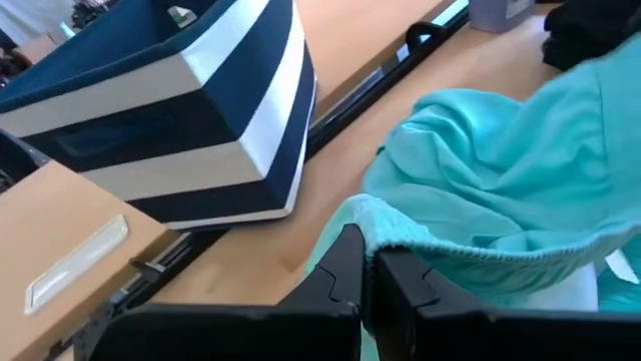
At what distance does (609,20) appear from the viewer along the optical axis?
37.8cm

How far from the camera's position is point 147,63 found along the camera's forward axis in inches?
9.67

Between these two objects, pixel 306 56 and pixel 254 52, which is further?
pixel 306 56

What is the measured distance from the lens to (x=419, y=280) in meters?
0.067

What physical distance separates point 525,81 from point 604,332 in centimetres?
53.2

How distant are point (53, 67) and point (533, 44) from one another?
2.255 ft

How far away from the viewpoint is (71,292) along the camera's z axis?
1.577 feet

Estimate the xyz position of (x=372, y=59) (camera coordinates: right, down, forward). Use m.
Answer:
(0.096, -0.245, 0.639)

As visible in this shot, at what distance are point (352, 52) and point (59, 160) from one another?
54.7 cm

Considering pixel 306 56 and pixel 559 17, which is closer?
pixel 559 17

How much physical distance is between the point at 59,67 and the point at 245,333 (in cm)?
51.5

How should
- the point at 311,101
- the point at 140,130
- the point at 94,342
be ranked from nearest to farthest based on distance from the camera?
the point at 140,130 < the point at 94,342 < the point at 311,101

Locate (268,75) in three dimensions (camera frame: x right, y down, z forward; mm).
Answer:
(-61, -122, 365)

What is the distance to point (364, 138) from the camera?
0.516m

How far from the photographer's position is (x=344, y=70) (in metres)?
0.649

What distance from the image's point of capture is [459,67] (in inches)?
21.68

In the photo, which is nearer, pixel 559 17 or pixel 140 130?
pixel 140 130

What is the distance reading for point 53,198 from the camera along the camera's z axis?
0.758 m

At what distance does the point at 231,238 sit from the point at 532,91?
47.3 centimetres

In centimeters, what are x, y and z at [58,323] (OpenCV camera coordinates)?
(-37.0, 19.5, 44.8)

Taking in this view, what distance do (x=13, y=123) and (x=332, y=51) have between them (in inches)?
22.79

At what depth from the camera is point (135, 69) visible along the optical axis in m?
0.250

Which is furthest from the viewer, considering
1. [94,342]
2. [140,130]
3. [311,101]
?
[311,101]
